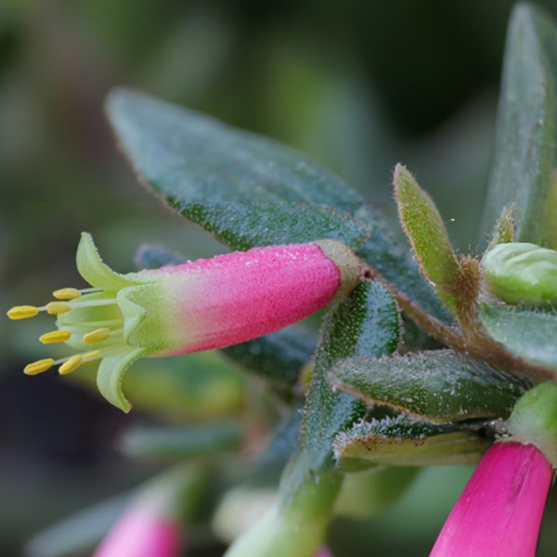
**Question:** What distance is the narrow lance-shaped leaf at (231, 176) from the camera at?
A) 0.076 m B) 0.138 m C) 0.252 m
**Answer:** B

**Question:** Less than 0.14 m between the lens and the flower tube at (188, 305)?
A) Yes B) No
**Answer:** A

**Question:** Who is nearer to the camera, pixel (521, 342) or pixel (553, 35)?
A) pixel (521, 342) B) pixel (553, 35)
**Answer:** A

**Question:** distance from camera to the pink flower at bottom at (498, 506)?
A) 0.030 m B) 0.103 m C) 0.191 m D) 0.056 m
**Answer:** B

